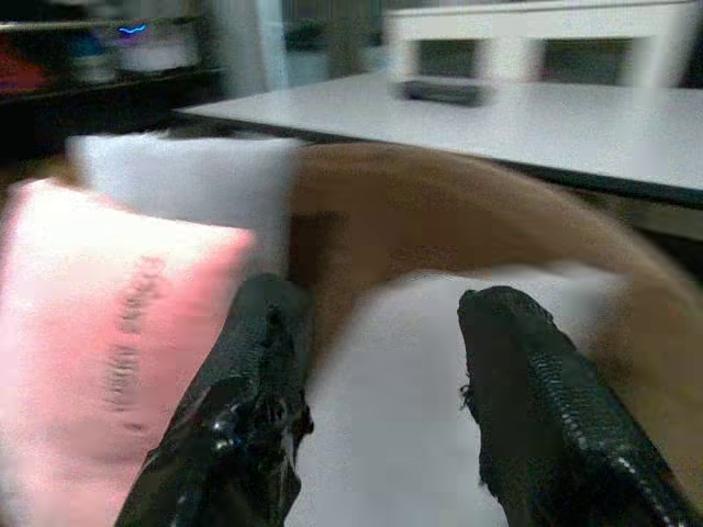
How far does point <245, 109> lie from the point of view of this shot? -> Looking through the camera, point <245, 109> is about 948 millimeters away.
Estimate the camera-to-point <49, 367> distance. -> In this image, the depth of point <49, 367> is roughly 380 millimeters.
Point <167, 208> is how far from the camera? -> In camera coordinates, point <167, 208> has a depth of 487 millimeters.
